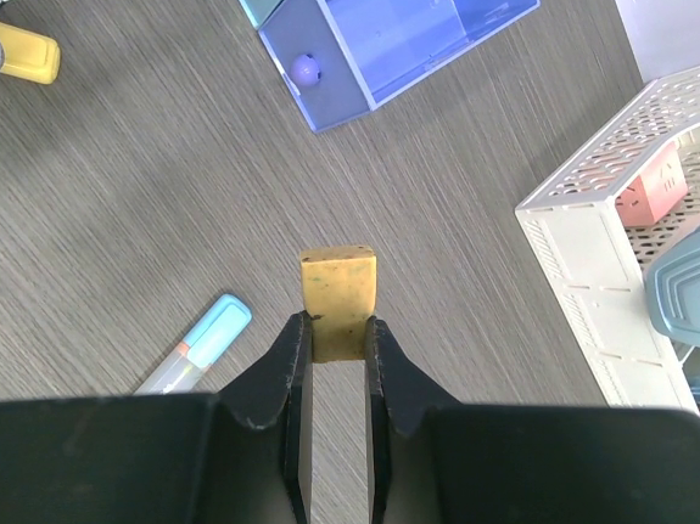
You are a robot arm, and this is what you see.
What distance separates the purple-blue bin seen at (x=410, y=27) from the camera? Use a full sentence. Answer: The purple-blue bin seen at (x=410, y=27) appears at a camera distance of 358 millimeters.
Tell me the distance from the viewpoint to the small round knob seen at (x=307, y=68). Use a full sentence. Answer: The small round knob seen at (x=307, y=68) lies at roughly 277 millimeters from the camera.
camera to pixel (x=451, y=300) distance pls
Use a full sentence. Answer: The range from the camera to pixel (x=451, y=300) is 385 millimeters.
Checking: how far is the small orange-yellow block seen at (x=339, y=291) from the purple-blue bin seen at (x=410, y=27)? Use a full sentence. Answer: The 3D distance between the small orange-yellow block seen at (x=339, y=291) and the purple-blue bin seen at (x=410, y=27) comes to 294 millimeters.
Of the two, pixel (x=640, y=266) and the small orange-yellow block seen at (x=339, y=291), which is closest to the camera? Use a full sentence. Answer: The nearer to the camera, of pixel (x=640, y=266) and the small orange-yellow block seen at (x=339, y=291), is the small orange-yellow block seen at (x=339, y=291).
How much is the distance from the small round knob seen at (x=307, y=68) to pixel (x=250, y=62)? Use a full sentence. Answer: The Euclidean distance from the small round knob seen at (x=307, y=68) to pixel (x=250, y=62) measures 51 millimeters.
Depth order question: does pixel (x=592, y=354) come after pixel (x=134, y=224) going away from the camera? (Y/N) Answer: Y.
